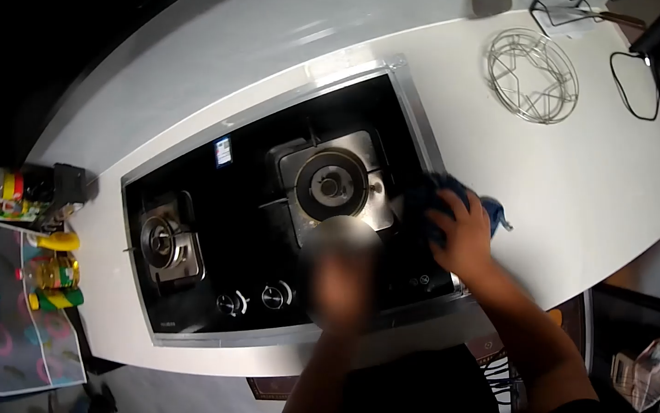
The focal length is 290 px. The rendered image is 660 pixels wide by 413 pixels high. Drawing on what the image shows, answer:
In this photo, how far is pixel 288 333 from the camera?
0.513 m

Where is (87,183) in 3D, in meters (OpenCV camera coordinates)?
(-0.775, -0.057, 0.656)

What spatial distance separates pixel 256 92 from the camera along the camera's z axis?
571mm

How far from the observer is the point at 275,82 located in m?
0.563

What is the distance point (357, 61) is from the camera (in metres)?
0.521

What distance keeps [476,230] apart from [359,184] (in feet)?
0.643

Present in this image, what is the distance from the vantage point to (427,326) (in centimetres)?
45.7

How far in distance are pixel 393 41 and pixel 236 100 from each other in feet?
1.255

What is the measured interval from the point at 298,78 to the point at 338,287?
0.417 metres

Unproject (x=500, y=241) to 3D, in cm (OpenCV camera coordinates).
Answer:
(33.7, 7.5, 49.0)

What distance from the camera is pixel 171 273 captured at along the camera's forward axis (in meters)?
0.554

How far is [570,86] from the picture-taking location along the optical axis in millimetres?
378

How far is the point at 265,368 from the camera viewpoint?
554mm

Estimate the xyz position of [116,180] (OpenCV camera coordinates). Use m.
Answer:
(-0.634, -0.067, 0.666)

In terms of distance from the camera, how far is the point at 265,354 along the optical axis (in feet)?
1.755

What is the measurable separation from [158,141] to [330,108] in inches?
18.13

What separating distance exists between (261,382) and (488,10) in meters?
1.764

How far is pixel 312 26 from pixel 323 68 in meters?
0.115
